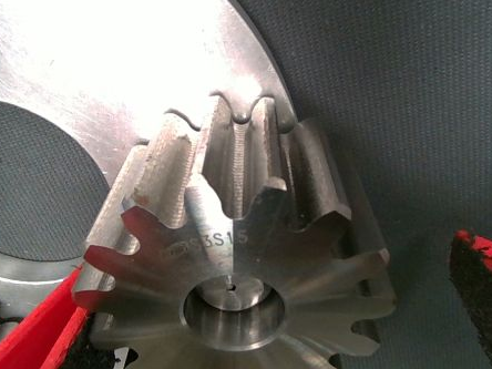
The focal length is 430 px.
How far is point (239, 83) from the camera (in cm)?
8.0
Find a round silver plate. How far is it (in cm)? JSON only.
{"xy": [45, 1], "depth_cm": 7.4}
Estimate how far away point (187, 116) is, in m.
0.084
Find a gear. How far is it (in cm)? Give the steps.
Pixel: (221, 275)
Edge pixels: (92, 335), (345, 198)
Span in the image = sqrt((345 - 92)^2 + (335 - 198)^2) = 288 px
Actual span ≈ 4.8 cm
Depth = focal length * actual span / span in the image = 430 * 4.8 / 288 = 7.2 cm
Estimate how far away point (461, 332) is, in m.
0.119
